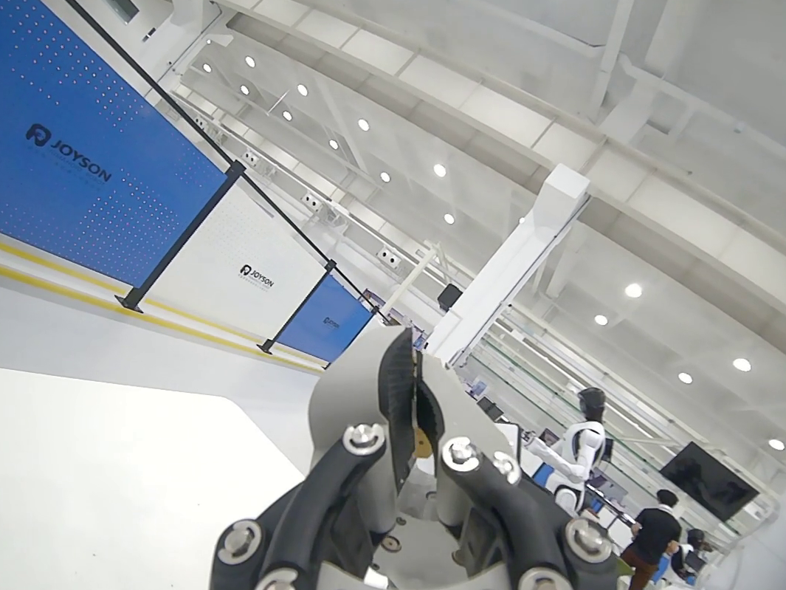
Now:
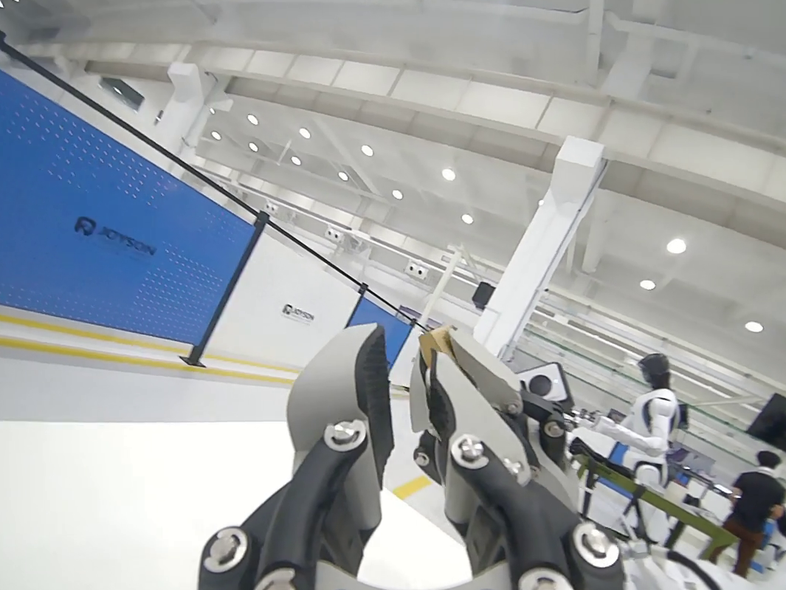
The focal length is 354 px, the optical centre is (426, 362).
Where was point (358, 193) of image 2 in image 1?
[345, 166]
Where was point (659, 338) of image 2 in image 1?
[601, 372]
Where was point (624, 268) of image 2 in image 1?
[584, 300]
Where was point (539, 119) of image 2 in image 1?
[536, 139]
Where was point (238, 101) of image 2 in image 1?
[238, 39]
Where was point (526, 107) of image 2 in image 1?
[527, 125]
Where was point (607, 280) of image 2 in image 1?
[565, 308]
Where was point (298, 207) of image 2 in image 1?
[280, 164]
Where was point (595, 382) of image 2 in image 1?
[536, 400]
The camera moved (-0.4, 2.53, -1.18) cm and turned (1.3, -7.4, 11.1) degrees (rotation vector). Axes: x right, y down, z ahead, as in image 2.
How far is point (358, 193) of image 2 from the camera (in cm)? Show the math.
Same point in image 1: (345, 166)
Lens distortion: small
Corrected for the turn = (345, 166) rotated by (-1.3, 7.4, -11.1) degrees = (359, 196)
Shift in y = 196 - 193 = 3 px, too small to triangulate
Estimated depth ≈ 780.4 cm
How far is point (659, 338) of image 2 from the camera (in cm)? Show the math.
Same point in image 1: (601, 372)
Lens distortion: small
Corrected for the turn = (601, 372) rotated by (-1.3, 7.4, -11.1) degrees = (661, 340)
Shift in x = 661 - 659 = 2 px, too small to triangulate
Estimated depth ≈ 681.3 cm
